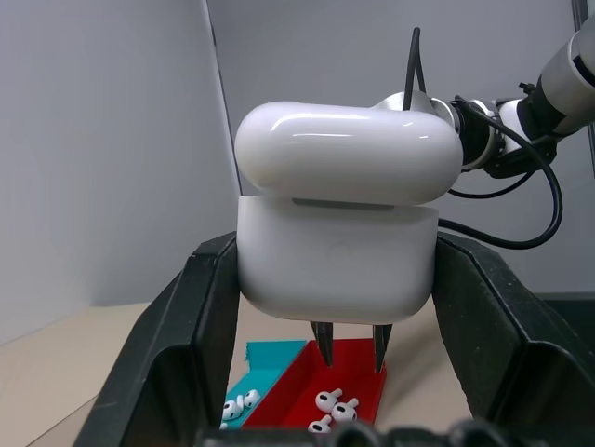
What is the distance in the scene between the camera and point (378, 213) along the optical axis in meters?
0.086

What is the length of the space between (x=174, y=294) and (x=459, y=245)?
6.0 centimetres

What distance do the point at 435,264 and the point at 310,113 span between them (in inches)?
1.89

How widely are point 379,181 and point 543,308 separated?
38 millimetres

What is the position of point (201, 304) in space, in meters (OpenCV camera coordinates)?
(-0.017, 0.014, 0.065)

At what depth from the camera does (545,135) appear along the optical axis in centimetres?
33.1

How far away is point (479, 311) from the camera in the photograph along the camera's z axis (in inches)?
2.70

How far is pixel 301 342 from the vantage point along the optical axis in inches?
14.16

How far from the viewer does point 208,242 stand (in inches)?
3.55

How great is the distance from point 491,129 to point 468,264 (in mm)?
310

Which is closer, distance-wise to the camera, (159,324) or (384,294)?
(159,324)

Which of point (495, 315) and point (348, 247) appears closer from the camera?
point (495, 315)

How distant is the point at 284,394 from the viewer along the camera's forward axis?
284mm

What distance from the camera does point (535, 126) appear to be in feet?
1.087

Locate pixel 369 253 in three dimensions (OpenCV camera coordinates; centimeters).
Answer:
(1.7, 0.7, 8.7)

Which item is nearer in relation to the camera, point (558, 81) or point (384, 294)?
point (384, 294)

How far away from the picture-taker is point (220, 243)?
3.49 inches

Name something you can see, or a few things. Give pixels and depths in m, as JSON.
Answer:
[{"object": "white case", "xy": [340, 237], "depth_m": 0.086}]
